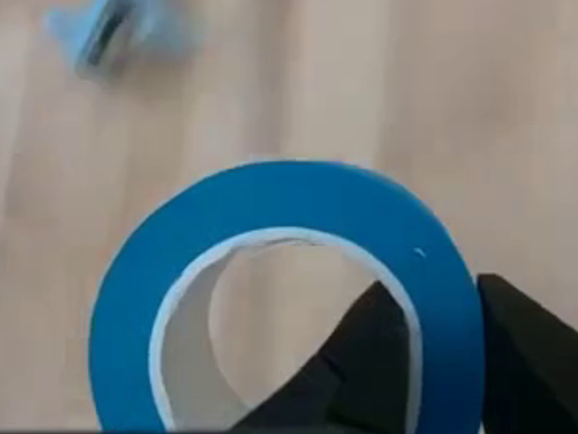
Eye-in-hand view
How far away from the viewer does the spot at pixel (6, 262) sit? Roughly is fine. Answer in a sentence.
The distance between the camera and the spot at pixel (6, 262) comes out to 30cm.
depth check: the spot at pixel (139, 244) vs the spot at pixel (529, 329), which is farther
Use a full sentence.
Out of the spot at pixel (139, 244) and the spot at pixel (529, 329), the one further from the camera is the spot at pixel (139, 244).
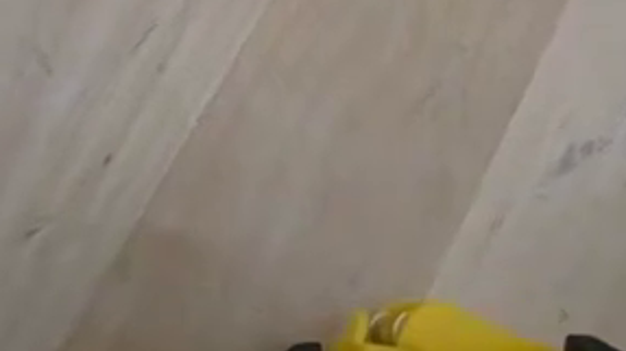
How far away from the viewer does the spot at pixel (315, 94) sit? Roughly is fine. Answer in a sentence.
The distance between the camera and the spot at pixel (315, 94) comes out to 11cm.
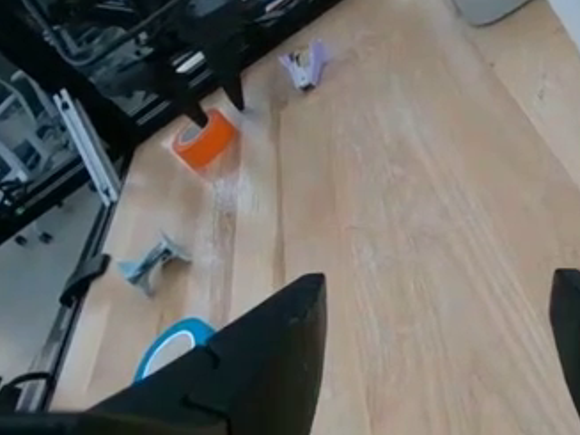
How far away from the viewer does the spot at pixel (119, 130) sit? Roughly is fine. Answer in a sentence.
The distance between the camera and the spot at pixel (119, 130) comes out to 77cm.
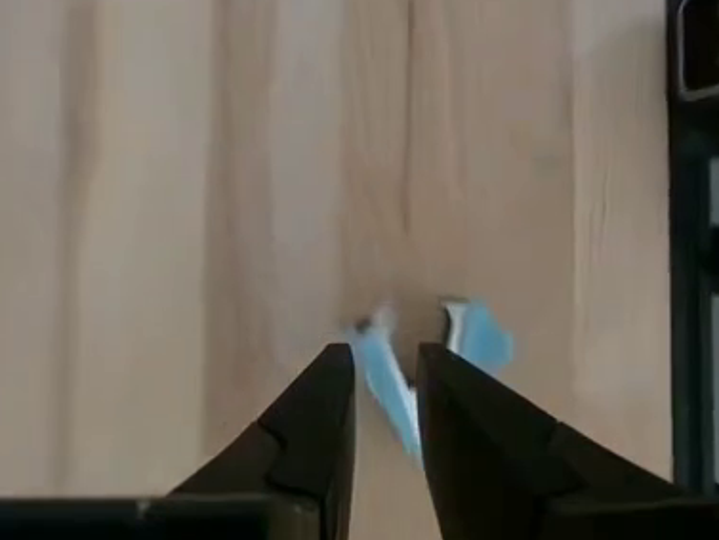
How far away from the viewer does the spot at pixel (651, 41) sit? Roughly is fine. Answer in a sentence.
The distance between the camera and the spot at pixel (651, 41) comes out to 26cm.
